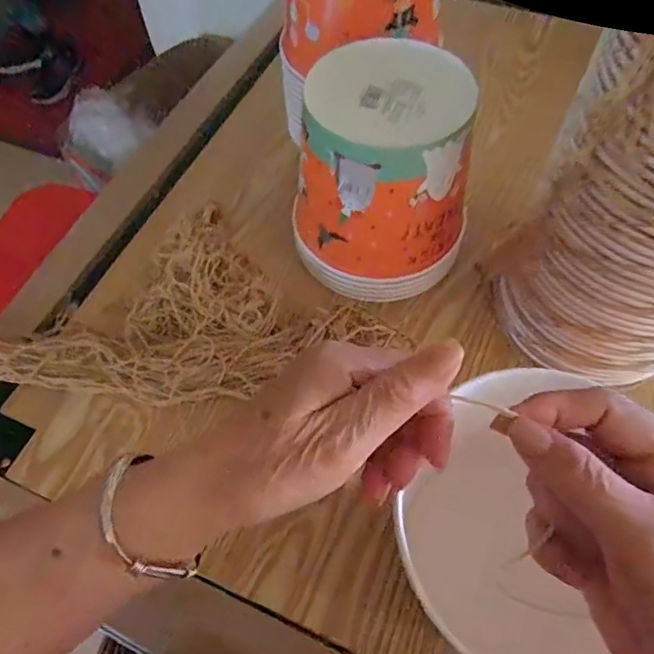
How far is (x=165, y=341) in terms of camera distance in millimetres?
450

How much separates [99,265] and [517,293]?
0.393 meters

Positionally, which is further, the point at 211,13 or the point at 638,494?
the point at 211,13

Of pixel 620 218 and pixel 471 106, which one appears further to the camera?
pixel 471 106

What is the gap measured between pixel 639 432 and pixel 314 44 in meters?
0.413

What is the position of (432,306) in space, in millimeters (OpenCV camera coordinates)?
(98, -19, 488)

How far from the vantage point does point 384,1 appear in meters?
0.439

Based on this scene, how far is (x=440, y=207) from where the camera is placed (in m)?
0.416

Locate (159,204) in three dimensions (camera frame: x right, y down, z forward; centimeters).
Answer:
(-17.6, -13.0, 55.2)

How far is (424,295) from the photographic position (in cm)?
49.4

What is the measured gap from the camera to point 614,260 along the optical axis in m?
0.330

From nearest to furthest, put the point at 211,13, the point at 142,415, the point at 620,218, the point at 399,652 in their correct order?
the point at 620,218, the point at 399,652, the point at 142,415, the point at 211,13

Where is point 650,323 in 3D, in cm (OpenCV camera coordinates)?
(22.0, -0.3, 35.6)

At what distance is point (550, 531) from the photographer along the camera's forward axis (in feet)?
0.751

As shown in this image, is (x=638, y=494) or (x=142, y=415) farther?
(x=142, y=415)

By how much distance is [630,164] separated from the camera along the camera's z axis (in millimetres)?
281

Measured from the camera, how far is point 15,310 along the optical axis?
0.516 metres

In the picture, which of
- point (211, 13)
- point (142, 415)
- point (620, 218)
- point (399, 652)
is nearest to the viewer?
point (620, 218)

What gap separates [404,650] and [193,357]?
0.269 m

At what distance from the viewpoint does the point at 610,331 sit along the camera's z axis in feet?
1.241

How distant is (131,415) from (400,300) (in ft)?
0.842

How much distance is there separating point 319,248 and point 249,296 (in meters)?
0.076

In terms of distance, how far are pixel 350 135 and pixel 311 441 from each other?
0.797 ft
